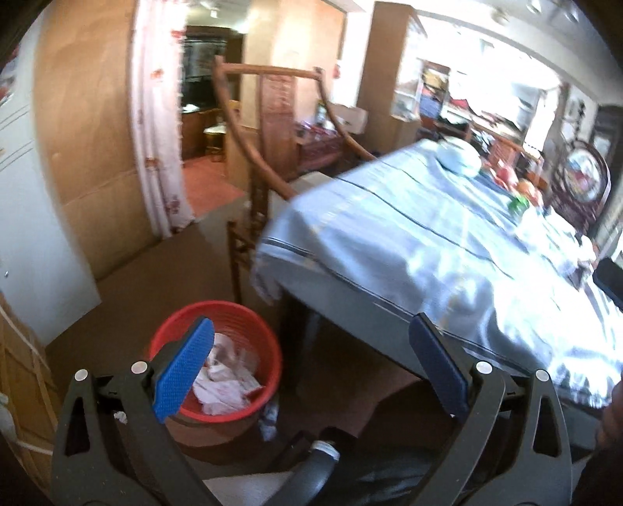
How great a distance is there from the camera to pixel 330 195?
0.297 m

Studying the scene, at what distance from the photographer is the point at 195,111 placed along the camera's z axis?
256.8 centimetres

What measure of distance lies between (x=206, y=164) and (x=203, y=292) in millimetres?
2144

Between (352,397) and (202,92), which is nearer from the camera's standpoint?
(352,397)

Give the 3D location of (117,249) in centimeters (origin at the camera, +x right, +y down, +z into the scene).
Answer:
(-123.8, 0.4, 114.9)

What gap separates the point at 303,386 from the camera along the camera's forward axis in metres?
0.785

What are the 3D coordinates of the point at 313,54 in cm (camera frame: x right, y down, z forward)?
(1.5, -185.5, 172.6)

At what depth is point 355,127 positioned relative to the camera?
7.082 feet

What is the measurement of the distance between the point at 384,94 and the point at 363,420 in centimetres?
266.2

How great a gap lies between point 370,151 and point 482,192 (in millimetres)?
2149

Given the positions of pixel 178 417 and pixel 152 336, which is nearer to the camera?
pixel 178 417

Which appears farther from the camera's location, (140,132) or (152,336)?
(140,132)

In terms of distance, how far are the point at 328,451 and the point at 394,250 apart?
9.91 inches

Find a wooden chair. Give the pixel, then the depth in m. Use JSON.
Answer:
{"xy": [253, 164], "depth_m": 0.574}

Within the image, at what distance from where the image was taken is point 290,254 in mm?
254

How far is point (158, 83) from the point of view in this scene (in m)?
0.881

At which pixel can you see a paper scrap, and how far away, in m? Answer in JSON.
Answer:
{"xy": [269, 419], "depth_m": 0.431}

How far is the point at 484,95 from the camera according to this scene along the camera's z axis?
3146mm

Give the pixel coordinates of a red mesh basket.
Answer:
(249, 331)

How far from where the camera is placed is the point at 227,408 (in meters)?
0.320
